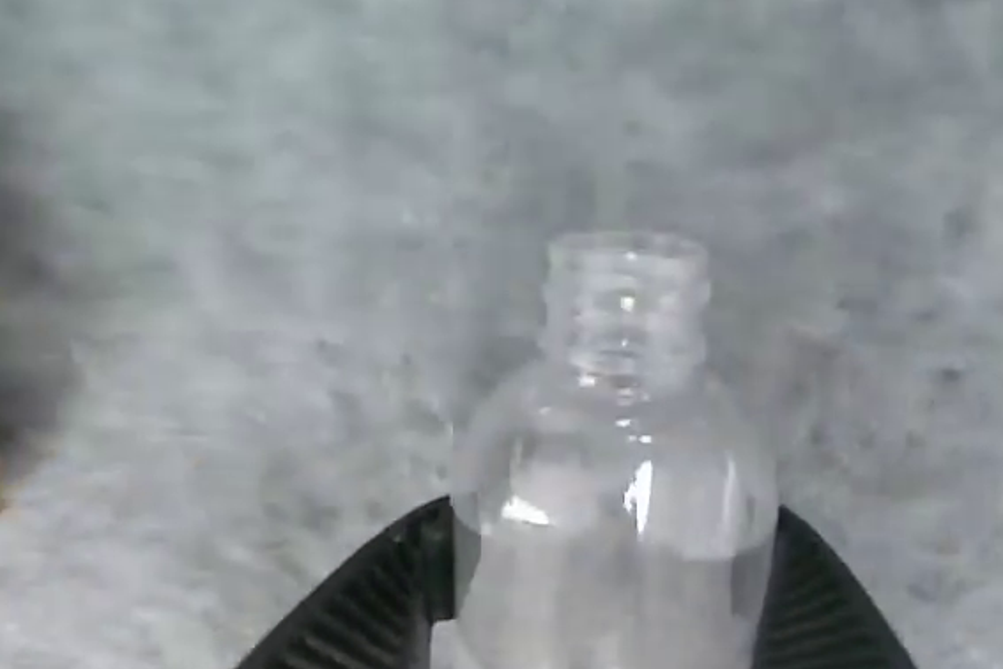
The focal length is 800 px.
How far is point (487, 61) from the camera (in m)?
0.10
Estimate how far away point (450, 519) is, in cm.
12.2
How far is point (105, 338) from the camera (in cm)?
12.0
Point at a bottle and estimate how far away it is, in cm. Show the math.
Pixel: (614, 499)
Endpoints: (457, 525), (773, 525)
Size in pixels = 773 - 457 = 316 px
Real size ≈ 4.8 cm
Depth = focal length * real size / size in pixels = 800 * 4.8 / 316 = 12.2 cm
